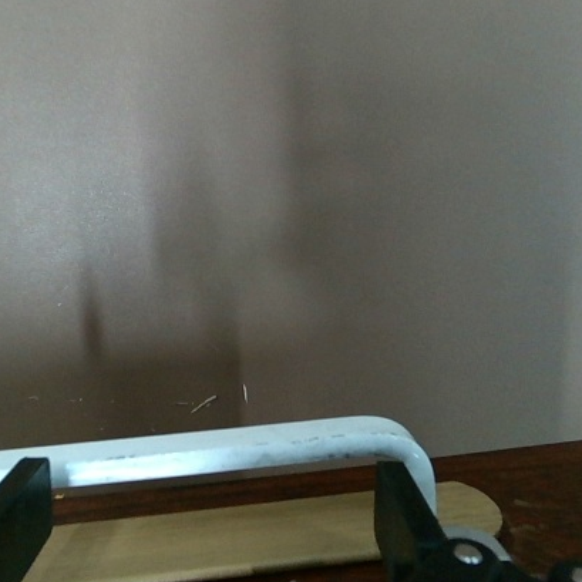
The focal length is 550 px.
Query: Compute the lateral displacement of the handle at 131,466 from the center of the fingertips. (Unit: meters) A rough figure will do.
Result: Left 0.02 meters.
